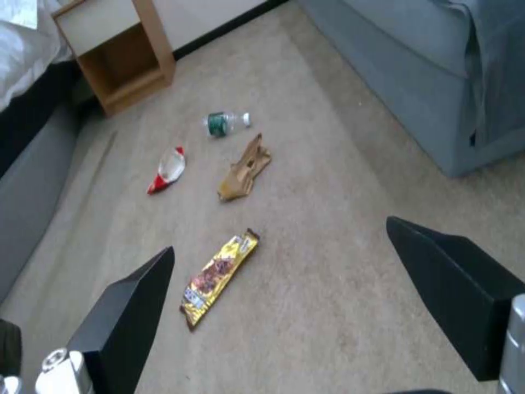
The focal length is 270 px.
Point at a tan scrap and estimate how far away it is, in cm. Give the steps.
Position in the image: (245, 170)
Edges: (235, 163), (255, 176)
Size in pixels = sqrt((255 - 235)**2 + (176 - 163)**2) = 24 px
Actual size ~ 6.3 cm
Depth = focal length * actual size / size in pixels = 270 * 6.3 / 24 = 70.9 cm
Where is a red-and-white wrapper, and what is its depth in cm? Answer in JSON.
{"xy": [166, 170], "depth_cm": 87.6}
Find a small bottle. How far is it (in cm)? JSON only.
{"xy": [227, 122], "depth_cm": 92.6}
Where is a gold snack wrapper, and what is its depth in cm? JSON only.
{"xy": [219, 276], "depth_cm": 58.1}
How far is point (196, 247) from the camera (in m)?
0.674
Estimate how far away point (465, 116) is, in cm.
45.5
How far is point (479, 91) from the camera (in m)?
0.381
